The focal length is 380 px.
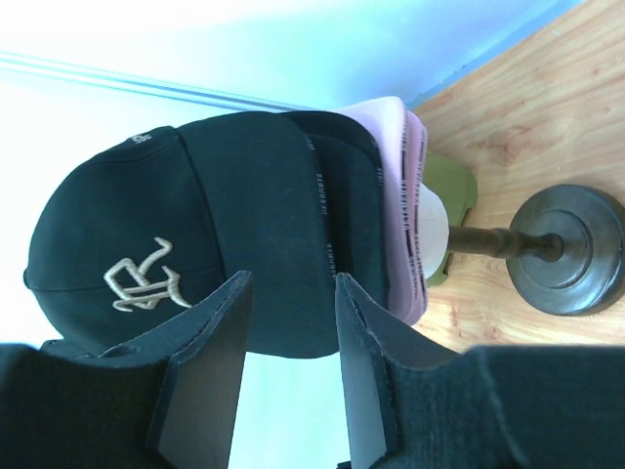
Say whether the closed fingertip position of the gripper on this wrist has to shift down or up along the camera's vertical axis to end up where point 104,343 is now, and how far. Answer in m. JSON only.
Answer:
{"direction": "down", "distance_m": 0.052}

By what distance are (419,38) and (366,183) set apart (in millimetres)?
546

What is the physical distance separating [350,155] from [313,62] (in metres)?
0.61

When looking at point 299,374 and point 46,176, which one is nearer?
point 46,176

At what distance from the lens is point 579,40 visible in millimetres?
462

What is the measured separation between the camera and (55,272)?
22.9cm

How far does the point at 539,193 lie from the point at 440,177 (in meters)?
0.15

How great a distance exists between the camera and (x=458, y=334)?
62.9cm

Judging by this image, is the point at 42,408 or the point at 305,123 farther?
the point at 305,123

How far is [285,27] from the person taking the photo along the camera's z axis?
62.4cm

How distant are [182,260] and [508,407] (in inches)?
8.26

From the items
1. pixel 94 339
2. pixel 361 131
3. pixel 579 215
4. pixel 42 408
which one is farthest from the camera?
pixel 579 215

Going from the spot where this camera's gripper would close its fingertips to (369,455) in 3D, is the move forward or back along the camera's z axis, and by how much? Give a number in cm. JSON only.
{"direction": "back", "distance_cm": 7.0}

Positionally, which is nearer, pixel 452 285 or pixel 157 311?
pixel 157 311

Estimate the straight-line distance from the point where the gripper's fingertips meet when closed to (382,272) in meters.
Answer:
0.05

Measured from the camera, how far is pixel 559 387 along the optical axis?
0.03 metres

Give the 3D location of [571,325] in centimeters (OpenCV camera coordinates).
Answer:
(30.7, 11.0, 44.0)

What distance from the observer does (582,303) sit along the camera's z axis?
1.331ft

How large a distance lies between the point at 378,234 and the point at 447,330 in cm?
54.3

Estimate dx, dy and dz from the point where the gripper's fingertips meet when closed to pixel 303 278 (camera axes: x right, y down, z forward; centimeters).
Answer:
(0.3, 0.5, 4.9)

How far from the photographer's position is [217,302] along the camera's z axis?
0.11 meters

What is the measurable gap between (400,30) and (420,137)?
19.15 inches

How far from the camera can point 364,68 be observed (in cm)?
74.3

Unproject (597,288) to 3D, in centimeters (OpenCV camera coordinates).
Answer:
(30.1, 5.9, 39.4)

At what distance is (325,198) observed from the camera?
0.19 meters

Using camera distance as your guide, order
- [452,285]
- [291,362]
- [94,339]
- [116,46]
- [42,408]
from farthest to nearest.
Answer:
[291,362] → [116,46] → [452,285] → [94,339] → [42,408]

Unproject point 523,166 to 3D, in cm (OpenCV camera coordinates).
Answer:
(30.0, -9.2, 52.8)
